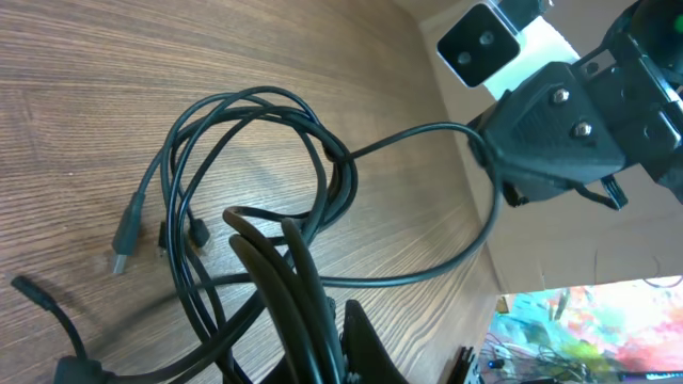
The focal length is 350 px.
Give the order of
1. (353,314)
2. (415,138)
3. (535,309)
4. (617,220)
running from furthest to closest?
1. (535,309)
2. (617,220)
3. (415,138)
4. (353,314)

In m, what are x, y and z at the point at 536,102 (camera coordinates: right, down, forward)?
(0.099, -0.046, 0.175)

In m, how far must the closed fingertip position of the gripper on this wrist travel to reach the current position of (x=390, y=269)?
0.400

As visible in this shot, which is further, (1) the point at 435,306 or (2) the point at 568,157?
(1) the point at 435,306

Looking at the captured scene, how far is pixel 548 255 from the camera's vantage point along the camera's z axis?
2.841ft

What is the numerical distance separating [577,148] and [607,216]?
794mm

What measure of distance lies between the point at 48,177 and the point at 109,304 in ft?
0.267

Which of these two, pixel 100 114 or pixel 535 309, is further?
pixel 535 309

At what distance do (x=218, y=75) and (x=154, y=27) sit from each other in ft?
0.200

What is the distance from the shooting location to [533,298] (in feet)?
7.139

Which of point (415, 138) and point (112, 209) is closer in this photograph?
point (112, 209)

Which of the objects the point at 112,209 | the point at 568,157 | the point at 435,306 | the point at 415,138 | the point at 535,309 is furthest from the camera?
the point at 535,309

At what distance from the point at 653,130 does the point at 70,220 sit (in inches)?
12.38

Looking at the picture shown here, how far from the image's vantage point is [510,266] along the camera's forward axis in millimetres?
916

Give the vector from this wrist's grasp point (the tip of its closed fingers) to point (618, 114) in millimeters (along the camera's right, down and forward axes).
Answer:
(142, -74, 80)

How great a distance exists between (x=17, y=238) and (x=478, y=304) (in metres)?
0.774

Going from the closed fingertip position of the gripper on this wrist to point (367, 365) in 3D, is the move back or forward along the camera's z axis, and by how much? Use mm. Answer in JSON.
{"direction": "back", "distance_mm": 36}

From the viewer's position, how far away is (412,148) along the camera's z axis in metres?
0.658

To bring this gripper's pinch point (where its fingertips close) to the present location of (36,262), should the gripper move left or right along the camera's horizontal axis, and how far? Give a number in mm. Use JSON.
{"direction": "left", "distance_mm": 162}

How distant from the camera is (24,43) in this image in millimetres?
203

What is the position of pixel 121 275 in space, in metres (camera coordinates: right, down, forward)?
(-0.138, 0.052, 0.213)

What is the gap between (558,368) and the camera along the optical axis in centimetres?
207.9

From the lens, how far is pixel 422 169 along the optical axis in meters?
0.675

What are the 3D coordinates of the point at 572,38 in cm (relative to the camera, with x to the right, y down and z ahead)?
(50.7, -33.9, 75.3)

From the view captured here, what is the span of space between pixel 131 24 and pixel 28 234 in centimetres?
16.9

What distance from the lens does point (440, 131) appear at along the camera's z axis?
836mm

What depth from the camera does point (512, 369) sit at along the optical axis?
7.300 ft
